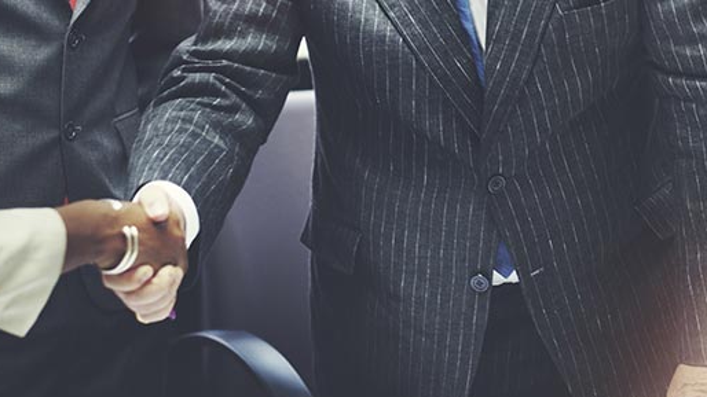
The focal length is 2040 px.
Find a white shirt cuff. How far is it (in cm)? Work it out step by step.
Pixel: (180, 203)
Edges: (156, 180), (198, 234)
Size in the image = √((198 − 156)² + (234 − 180)²) = 68 px
Physical size ≈ 8.6 cm
Depth = focal length × physical size ÷ size in the image = 2040 × 8.6 ÷ 68 = 258.0 cm
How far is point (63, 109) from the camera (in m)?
2.815
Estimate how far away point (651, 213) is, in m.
2.620
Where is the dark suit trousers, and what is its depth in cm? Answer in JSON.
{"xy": [36, 390], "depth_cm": 291.3}
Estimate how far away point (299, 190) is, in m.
3.181
